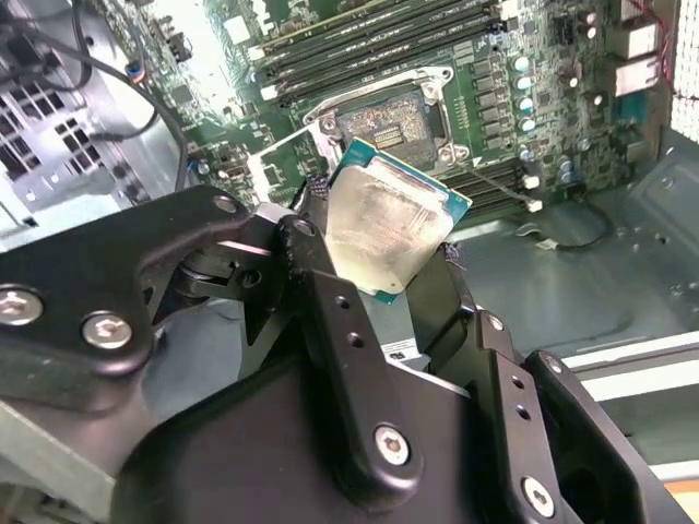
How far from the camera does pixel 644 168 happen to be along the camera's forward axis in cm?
29.3

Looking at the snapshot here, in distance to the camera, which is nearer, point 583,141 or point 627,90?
point 627,90

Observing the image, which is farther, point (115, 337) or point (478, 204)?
point (478, 204)

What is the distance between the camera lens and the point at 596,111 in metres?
0.29

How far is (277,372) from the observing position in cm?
7.3

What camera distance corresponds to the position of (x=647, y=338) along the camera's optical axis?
217 mm

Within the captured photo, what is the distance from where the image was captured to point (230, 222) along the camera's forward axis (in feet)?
0.33

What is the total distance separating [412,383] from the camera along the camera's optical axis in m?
0.09

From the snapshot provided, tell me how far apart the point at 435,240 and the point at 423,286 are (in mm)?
16

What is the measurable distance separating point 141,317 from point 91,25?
0.29 meters

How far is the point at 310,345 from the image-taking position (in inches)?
3.14

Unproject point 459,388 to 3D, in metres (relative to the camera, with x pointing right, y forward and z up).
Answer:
(0.024, 0.094, -0.028)

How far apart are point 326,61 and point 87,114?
7.01 inches

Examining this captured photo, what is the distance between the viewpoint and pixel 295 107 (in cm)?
29.1

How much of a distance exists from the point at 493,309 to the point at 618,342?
0.07m

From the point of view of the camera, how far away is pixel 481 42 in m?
0.27

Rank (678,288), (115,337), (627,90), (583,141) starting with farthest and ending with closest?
1. (583,141)
2. (627,90)
3. (678,288)
4. (115,337)

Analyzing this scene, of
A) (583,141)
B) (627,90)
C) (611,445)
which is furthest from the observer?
(583,141)

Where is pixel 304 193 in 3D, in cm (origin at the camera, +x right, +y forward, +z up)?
(-1.4, 13.8, 2.1)

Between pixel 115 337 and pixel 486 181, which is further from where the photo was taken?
pixel 486 181

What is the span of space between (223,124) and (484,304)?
21.3 cm

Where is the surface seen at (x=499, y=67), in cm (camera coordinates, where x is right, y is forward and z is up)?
(9.6, 27.3, 12.2)
